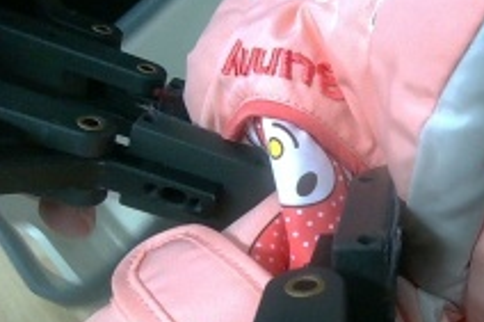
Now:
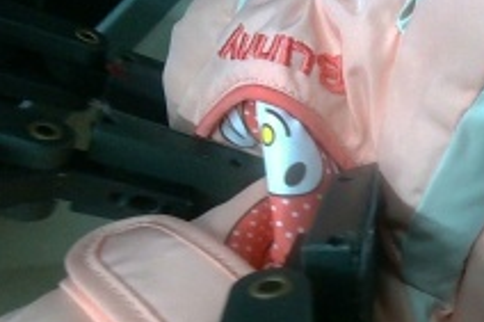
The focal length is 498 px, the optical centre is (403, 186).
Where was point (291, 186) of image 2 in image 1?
moved
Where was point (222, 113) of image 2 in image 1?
moved
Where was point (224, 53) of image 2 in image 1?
moved
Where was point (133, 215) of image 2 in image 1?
moved
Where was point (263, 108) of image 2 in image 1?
moved
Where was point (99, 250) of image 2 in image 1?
moved
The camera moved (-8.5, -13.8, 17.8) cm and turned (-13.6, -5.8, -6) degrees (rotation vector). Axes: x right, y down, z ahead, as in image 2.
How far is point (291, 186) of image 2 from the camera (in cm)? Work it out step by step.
Same point in image 1: it moved, so can't triangulate
Depth by eye ≈ 9.5 cm
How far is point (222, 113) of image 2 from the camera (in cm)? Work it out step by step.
Same point in image 1: it moved, so can't triangulate
Depth by eye ≈ 9.7 cm
